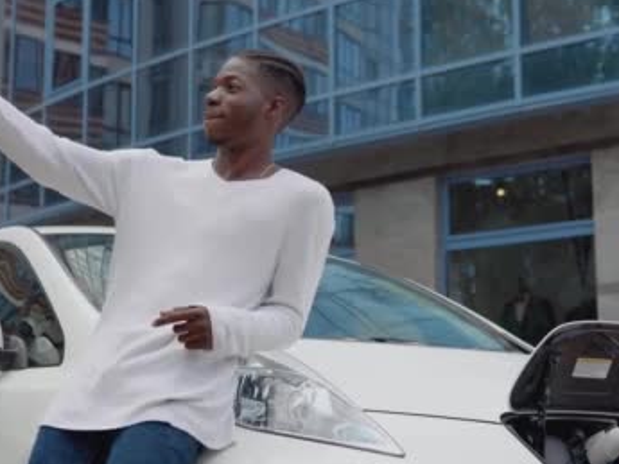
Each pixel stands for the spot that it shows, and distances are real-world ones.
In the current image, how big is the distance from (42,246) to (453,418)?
1401 millimetres

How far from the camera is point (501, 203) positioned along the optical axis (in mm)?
13106

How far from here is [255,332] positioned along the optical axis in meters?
2.68

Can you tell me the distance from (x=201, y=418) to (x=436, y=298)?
182 cm

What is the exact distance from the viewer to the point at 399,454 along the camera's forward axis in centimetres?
276

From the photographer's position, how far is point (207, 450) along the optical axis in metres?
2.77

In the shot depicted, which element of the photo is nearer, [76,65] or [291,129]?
[291,129]

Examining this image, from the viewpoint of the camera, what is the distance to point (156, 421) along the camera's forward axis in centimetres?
262

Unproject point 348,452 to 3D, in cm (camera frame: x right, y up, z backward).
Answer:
(8, -45, -275)

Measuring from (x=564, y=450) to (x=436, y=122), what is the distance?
967 centimetres

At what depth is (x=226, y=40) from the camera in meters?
15.0

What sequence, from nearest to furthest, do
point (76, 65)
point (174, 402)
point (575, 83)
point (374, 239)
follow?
point (174, 402) < point (575, 83) < point (374, 239) < point (76, 65)

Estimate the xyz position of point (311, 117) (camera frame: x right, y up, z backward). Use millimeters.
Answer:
(19, 1188, -13813)

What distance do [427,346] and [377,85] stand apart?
9.68m

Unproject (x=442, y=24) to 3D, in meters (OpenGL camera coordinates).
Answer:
(1.28, 2.01, -12.86)

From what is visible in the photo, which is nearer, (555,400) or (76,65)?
(555,400)

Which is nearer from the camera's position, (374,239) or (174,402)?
(174,402)

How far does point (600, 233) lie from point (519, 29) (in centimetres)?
203

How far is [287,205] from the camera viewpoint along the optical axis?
282 centimetres

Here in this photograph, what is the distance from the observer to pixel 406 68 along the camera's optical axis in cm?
1300

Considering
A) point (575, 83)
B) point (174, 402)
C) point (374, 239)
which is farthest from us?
point (374, 239)

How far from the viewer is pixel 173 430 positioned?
2.64m

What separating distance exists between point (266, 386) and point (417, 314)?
4.05 feet
